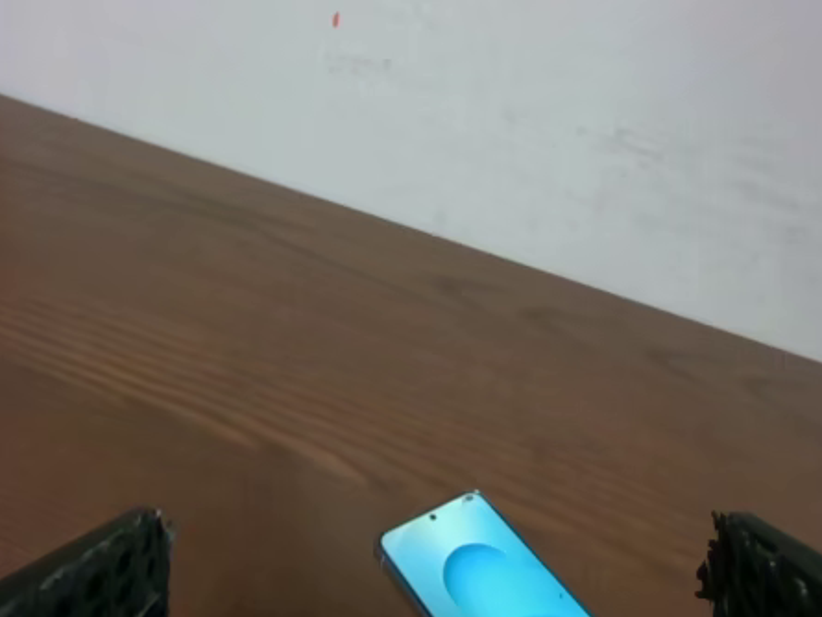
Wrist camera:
To face the phone head-on, the hand should translate 30 millimeters right and 158 millimeters down.
